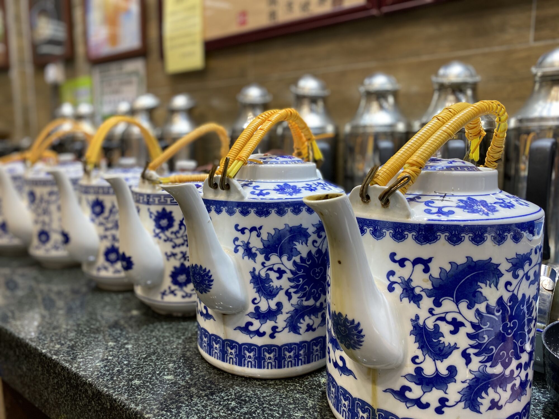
[INFO] nearer of the stainless steel urn located at 372,128 and the yellow rattan handle wrap located at 452,129: the yellow rattan handle wrap
[INFO] farther one between the blue and white porcelain teapot located at 259,259 and the domed metal lid located at 455,73: the domed metal lid
[INFO] the blue and white porcelain teapot located at 259,259 overall length: 21.8 centimetres
[INFO] d(the blue and white porcelain teapot located at 259,259, the yellow rattan handle wrap located at 452,129): 19.0 centimetres
